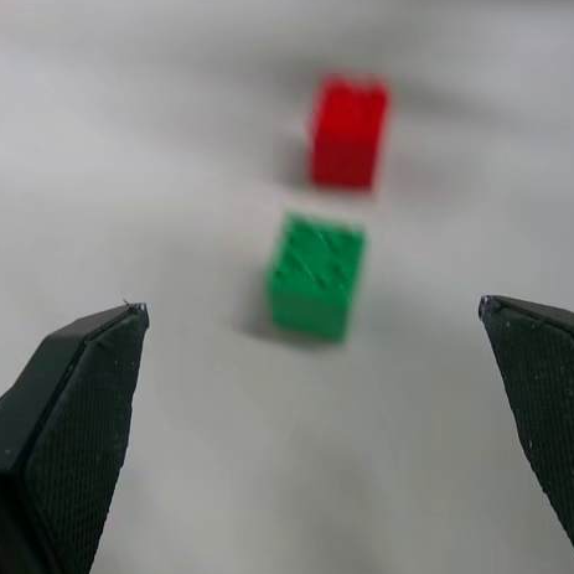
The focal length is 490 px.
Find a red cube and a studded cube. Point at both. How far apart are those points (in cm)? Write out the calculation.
Red cube: at (351, 108), depth ~ 20.9 cm
Studded cube: at (313, 275), depth ~ 16.8 cm
Gap across the image ~ 7.6 cm
Depth gap = 20.9 - 16.8 = 4.1 cm
Straight-line distance = sqrt(gap across the image**2 + depth gap**2) = sqrt(7.6**2 + 4.1**2) = 8.6 cm
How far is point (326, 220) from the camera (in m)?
0.211
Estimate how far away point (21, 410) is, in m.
0.062
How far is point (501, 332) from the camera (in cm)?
9.5
